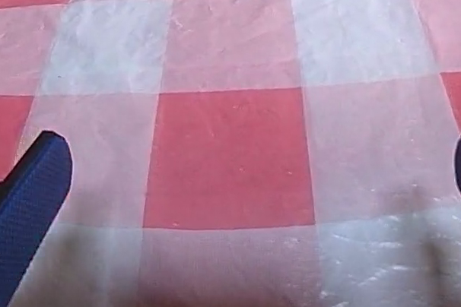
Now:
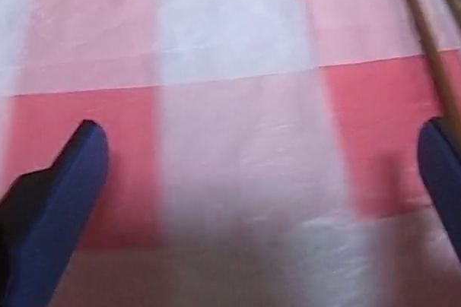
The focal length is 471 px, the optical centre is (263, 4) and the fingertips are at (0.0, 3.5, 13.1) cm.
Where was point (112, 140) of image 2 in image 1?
[261, 135]
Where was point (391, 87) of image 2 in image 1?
out of view
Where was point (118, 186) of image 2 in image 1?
[269, 171]
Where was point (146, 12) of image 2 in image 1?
[282, 26]
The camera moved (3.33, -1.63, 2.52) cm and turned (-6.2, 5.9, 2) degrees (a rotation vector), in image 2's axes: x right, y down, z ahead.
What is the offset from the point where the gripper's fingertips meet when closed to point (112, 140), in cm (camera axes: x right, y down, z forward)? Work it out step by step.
Match in image 1: (261, 135)
Lens distortion: too large to triangulate
Depth ≈ 14.5 cm
Right of the camera ≈ -5.0 cm
Down from the camera ≈ 4.5 cm
Offset = (right, down, depth) − fingertips = (-5.0, 4.5, 14.5) − (0.0, 3.5, 13.1) = (-5.0, 1.0, 1.4) cm
Would closing now pinch that exact spot? maybe
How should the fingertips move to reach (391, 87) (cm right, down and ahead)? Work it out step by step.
Match in image 1: out of view, so can't triangulate
Depth ≈ 15.9 cm
Right of the camera ≈ 4.5 cm
Down from the camera ≈ 2.9 cm
Offset = (right, down, depth) − fingertips = (4.5, 2.9, 15.9) − (0.0, 3.5, 13.1) = (4.5, -0.6, 2.8) cm
Would closing now pinch that exact spot? no
